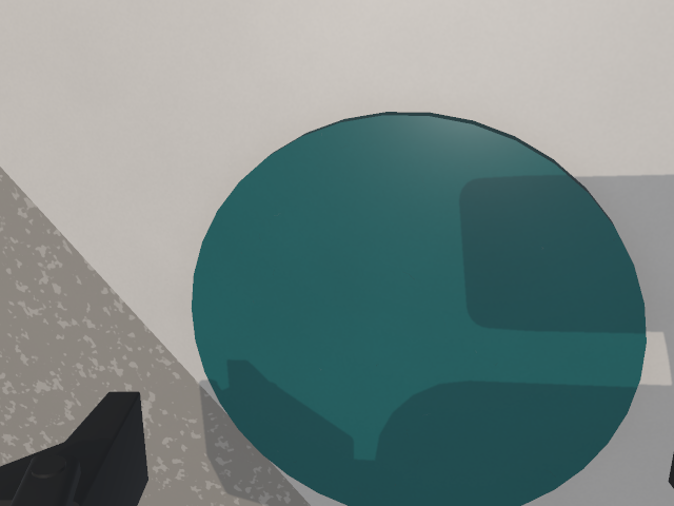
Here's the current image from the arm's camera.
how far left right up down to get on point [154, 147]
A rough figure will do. Left 0.05m, up 0.05m
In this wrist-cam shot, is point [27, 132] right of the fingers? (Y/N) N
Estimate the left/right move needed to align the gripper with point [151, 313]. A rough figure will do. Left 0.06m
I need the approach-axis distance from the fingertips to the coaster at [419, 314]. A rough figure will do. ~0.03m
